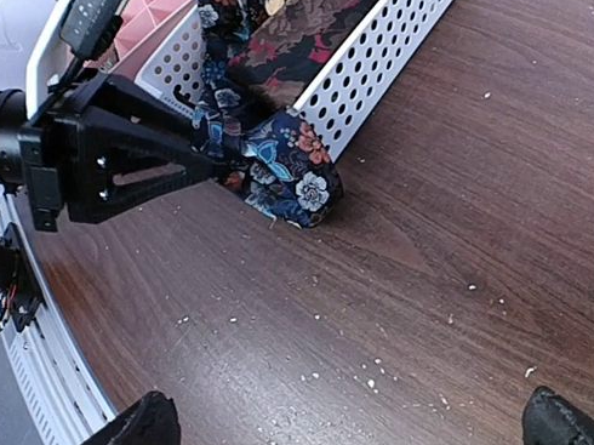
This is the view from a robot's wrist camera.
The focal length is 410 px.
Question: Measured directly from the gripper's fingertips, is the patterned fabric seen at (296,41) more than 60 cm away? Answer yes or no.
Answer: No

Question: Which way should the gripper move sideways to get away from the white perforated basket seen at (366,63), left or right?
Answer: Left

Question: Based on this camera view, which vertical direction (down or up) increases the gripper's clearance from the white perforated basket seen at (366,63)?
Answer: Down

